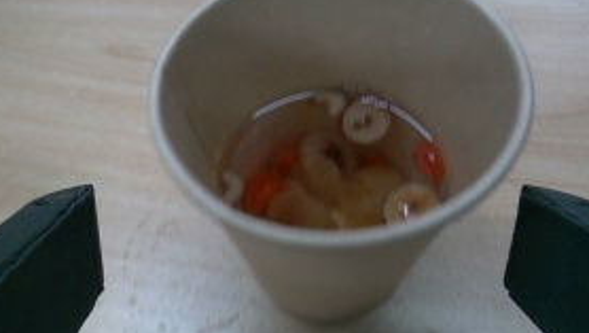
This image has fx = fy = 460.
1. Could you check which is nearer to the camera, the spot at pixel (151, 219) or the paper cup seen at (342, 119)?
paper cup seen at (342, 119)
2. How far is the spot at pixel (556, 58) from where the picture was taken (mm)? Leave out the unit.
202
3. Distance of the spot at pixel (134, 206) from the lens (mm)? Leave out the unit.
170
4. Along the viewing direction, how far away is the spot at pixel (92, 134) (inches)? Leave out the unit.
7.5
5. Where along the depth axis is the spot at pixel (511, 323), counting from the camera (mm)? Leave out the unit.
142
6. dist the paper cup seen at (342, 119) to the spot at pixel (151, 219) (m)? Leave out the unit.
0.080
